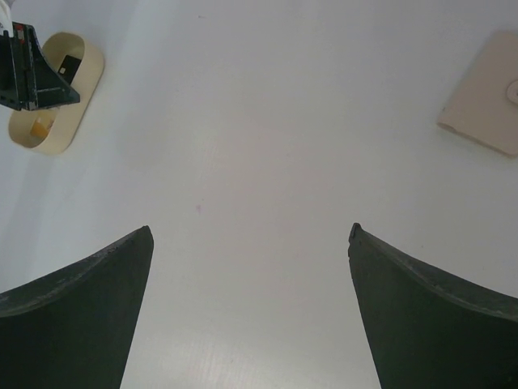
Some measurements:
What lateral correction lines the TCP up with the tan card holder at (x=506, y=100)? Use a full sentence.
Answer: Measured sideways from the fingers, the position of the tan card holder at (x=506, y=100) is 24.3 cm right.
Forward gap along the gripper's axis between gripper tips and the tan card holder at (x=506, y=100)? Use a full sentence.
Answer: Depth-wise, along the approach, the tan card holder at (x=506, y=100) lies in front of the fingers by 19.4 cm.
